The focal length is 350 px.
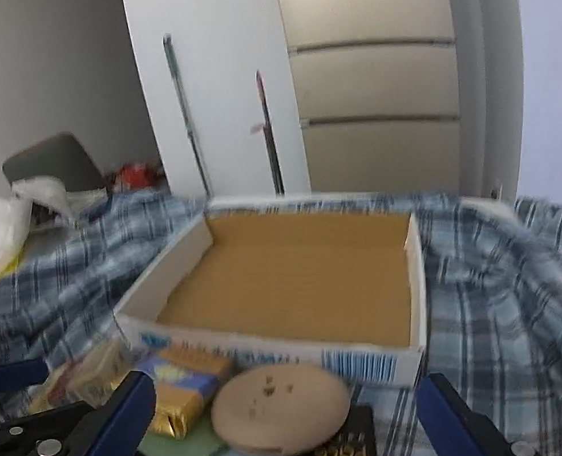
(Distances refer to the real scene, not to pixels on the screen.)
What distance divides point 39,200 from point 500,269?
0.63m

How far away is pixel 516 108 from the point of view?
1005 mm

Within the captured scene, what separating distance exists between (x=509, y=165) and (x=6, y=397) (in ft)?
5.02

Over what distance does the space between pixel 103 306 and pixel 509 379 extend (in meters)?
0.39

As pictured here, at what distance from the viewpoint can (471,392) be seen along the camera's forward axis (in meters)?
0.19

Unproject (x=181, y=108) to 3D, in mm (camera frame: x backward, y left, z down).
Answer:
(-1725, 518, -641)

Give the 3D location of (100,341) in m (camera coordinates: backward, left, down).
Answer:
(-0.301, 0.180, 0.106)

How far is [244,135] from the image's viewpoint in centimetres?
172.7

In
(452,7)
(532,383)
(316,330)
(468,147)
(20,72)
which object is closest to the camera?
(532,383)

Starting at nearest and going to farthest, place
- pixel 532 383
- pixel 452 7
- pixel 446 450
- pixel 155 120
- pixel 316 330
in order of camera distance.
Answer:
pixel 446 450
pixel 532 383
pixel 316 330
pixel 452 7
pixel 155 120

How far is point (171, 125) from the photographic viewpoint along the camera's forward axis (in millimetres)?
1790

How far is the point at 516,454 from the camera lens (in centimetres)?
5.6

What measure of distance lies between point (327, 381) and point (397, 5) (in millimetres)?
1068

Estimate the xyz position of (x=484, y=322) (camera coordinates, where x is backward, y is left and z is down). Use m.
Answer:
(-0.245, -0.167, 0.072)

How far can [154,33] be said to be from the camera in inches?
60.88

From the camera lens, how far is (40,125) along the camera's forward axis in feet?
7.33

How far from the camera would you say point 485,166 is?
1447 mm

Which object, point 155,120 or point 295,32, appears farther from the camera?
point 155,120

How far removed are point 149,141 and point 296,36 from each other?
2.86 m

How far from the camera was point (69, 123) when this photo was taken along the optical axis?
2.51 meters

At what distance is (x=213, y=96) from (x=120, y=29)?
7.567ft

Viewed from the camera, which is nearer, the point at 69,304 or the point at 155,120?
the point at 69,304

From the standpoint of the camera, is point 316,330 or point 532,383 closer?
point 532,383
